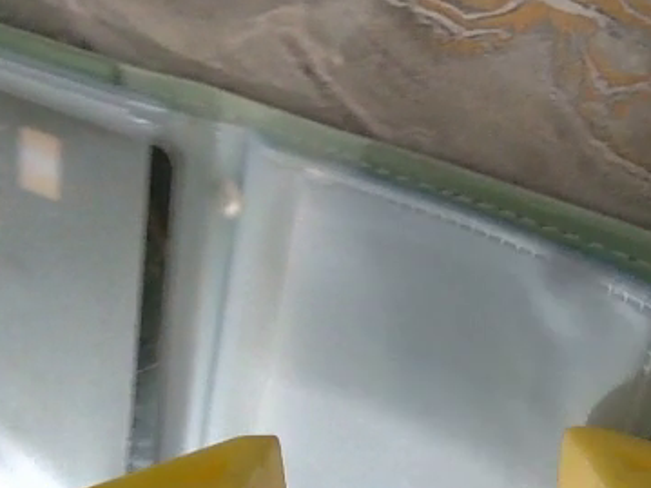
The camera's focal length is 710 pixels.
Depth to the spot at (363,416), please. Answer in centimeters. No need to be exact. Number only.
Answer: 12
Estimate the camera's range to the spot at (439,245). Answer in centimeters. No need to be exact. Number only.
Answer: 10
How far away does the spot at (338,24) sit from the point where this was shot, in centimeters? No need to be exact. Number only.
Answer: 10
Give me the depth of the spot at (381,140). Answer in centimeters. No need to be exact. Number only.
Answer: 10
